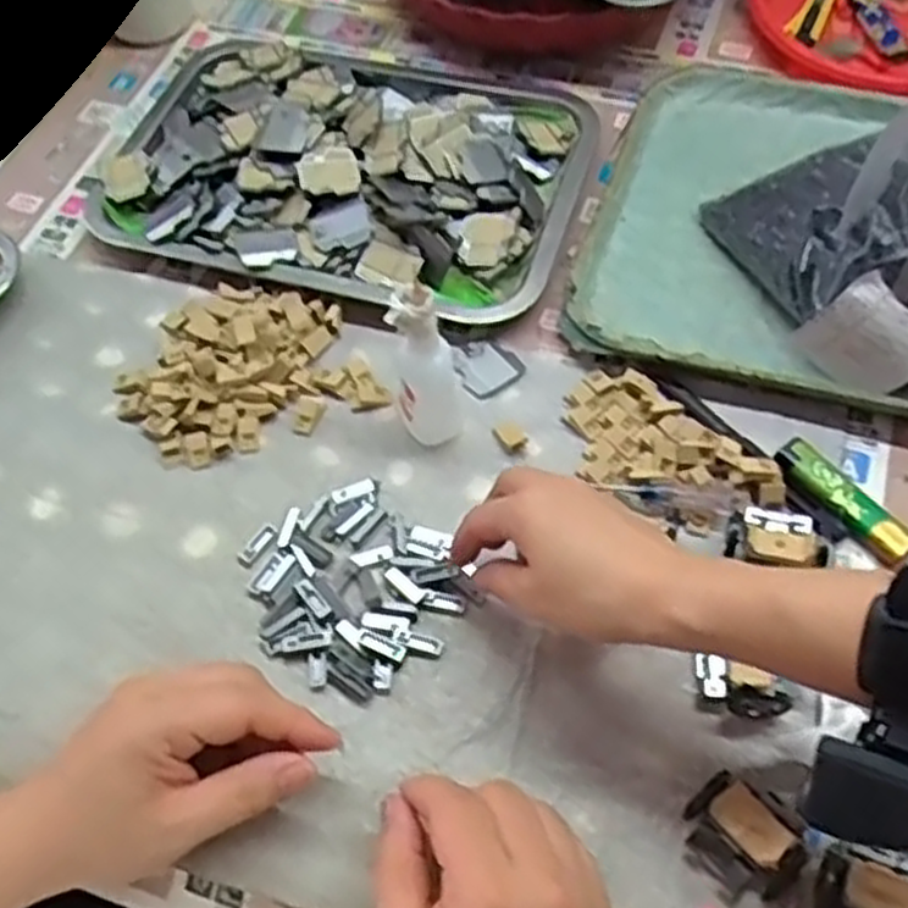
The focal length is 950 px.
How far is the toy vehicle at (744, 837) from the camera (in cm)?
39.1
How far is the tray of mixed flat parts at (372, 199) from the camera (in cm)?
63.6
